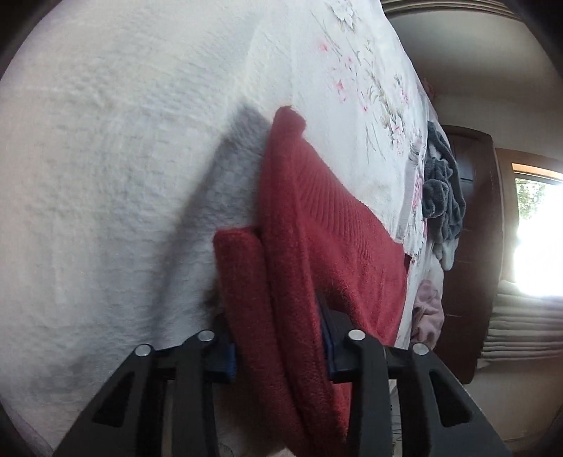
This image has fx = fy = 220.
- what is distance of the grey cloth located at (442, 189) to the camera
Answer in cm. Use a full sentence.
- Seen from the camera, the grey cloth located at (442, 189) lies at a depth of 56.5 cm.
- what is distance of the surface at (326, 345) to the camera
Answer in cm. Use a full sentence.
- Seen from the camera, the surface at (326, 345) lies at a depth of 7.6 cm.
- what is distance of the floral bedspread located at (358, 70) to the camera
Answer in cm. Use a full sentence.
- Seen from the camera, the floral bedspread located at (358, 70) lies at a depth of 26.1 cm.
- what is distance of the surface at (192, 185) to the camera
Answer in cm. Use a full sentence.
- Seen from the camera, the surface at (192, 185) lies at a depth of 9.0 cm.
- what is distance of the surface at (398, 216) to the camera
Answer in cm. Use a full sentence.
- Seen from the camera, the surface at (398, 216) lies at a depth of 39.4 cm.
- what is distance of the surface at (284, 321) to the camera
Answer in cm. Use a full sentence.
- Seen from the camera, the surface at (284, 321) lies at a depth of 8.1 cm.
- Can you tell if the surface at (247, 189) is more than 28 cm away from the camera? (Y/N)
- N
